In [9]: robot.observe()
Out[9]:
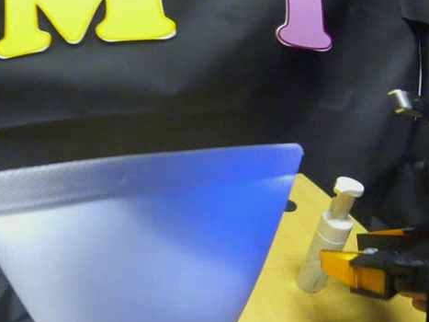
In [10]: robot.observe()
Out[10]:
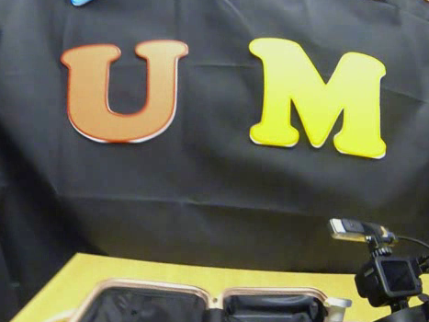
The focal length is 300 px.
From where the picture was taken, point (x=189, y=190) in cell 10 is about 61.8 cm away.
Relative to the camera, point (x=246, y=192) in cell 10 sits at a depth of 61.8 cm.
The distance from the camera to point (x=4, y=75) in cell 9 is 39.8 cm.
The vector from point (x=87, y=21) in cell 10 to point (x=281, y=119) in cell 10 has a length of 51.6 cm.
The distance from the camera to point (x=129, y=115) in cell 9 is 49.5 cm.
